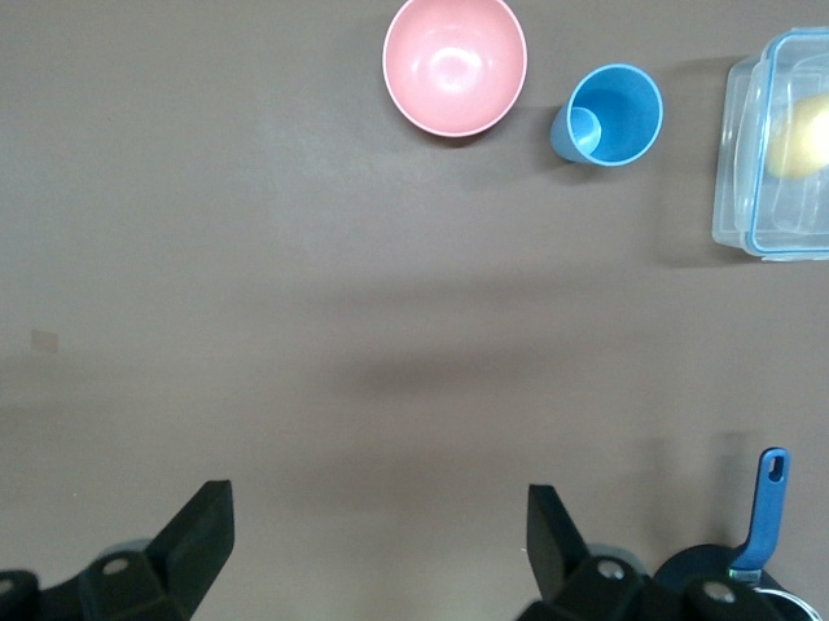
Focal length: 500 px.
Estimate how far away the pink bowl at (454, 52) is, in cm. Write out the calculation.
Physical size: about 13.7 cm
Opposite edges: (384, 68), (526, 68)
Size in the image = 526 - 384 = 142 px
Distance from the camera = focal length * physical size / size in the image = 500 * 13.7 / 142 = 48.2 cm
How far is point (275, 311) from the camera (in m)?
0.56
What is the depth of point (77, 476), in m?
0.60
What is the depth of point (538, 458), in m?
0.60
